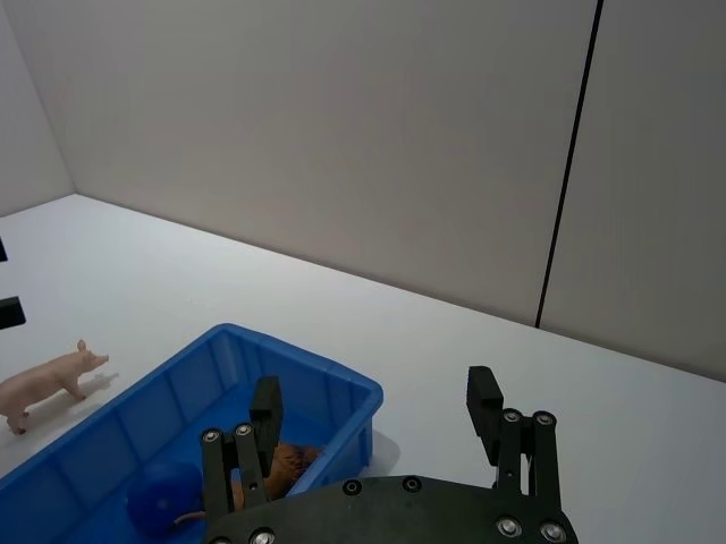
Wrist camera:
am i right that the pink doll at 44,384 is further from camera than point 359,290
No.
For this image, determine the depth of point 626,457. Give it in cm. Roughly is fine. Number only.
35
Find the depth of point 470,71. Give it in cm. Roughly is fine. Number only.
42
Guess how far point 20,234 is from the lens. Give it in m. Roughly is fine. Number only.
0.78
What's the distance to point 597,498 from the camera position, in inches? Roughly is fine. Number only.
13
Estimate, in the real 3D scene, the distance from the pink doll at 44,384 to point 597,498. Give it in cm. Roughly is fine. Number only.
47
